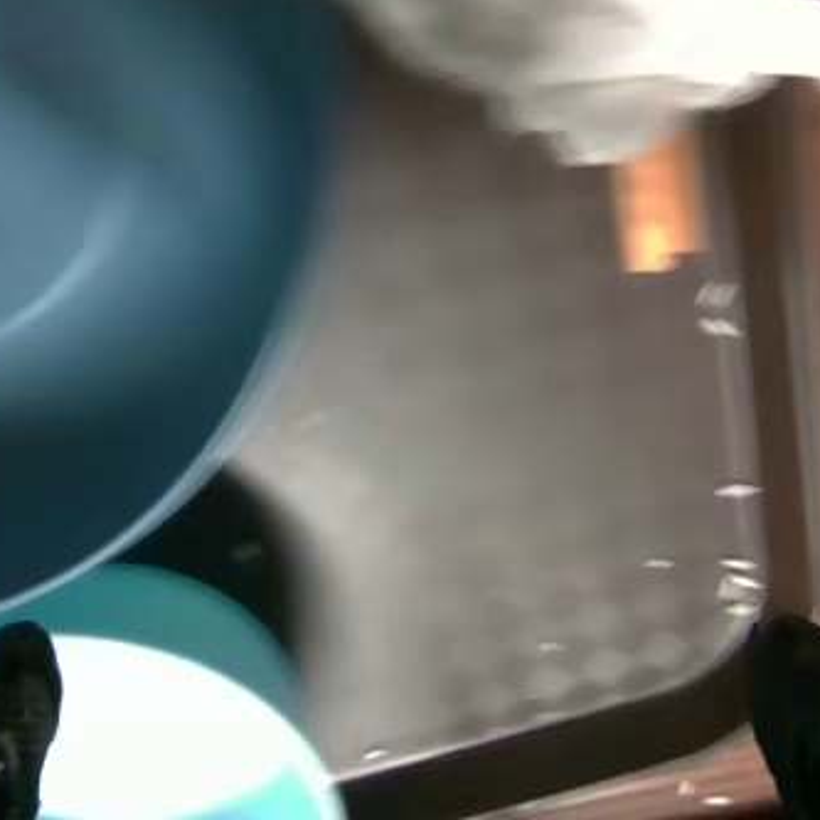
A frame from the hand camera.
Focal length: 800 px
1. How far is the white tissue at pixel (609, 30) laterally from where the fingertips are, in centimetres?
It comes to 3.9cm right.
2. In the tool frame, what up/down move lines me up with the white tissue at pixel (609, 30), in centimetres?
It's 6.5cm up.
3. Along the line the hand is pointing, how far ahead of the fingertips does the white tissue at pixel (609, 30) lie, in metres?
0.092m ahead.
